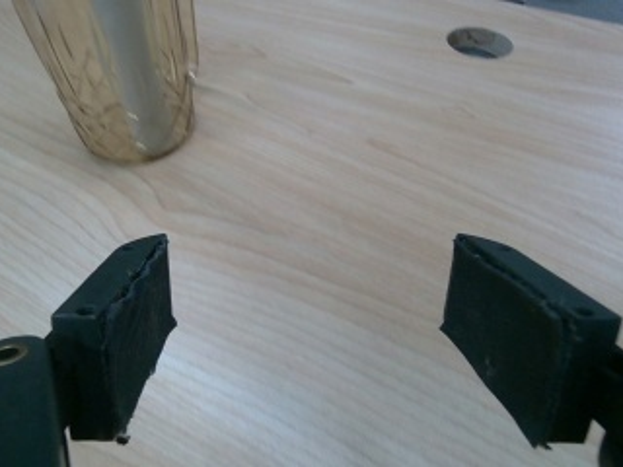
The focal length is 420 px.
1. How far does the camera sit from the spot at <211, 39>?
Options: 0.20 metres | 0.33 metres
0.33 metres
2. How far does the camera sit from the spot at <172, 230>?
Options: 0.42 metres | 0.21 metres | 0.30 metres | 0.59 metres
0.21 metres
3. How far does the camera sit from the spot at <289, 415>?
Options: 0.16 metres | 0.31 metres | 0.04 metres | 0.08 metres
0.16 metres
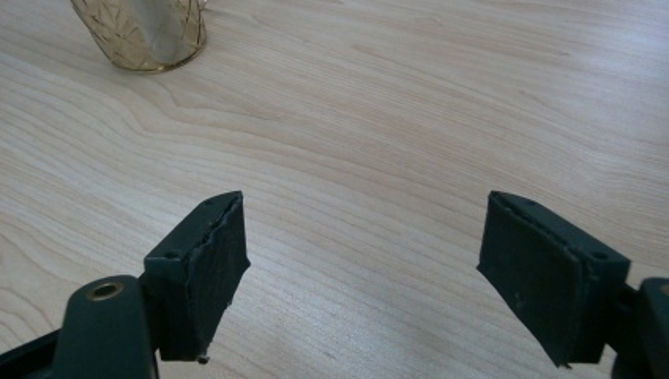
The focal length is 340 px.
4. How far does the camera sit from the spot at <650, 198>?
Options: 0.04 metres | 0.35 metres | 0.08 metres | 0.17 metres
0.17 metres
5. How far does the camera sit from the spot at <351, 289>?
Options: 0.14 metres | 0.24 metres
0.14 metres
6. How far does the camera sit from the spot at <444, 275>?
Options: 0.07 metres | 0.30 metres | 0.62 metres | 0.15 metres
0.15 metres
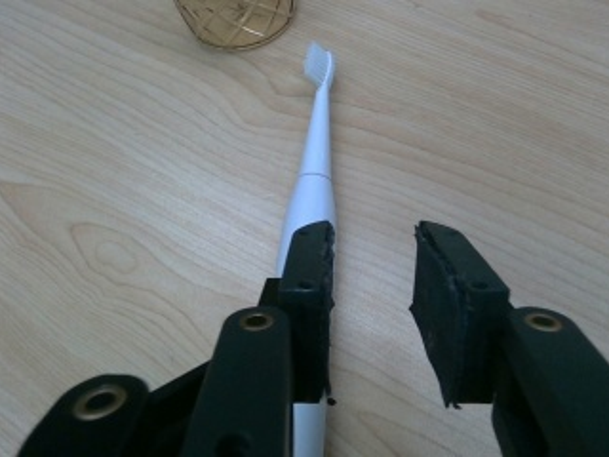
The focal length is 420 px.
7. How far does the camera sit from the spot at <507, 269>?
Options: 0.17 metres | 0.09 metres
0.17 metres
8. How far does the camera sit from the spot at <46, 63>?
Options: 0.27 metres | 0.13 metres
0.27 metres
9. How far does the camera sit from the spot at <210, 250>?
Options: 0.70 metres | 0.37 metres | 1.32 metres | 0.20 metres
0.20 metres
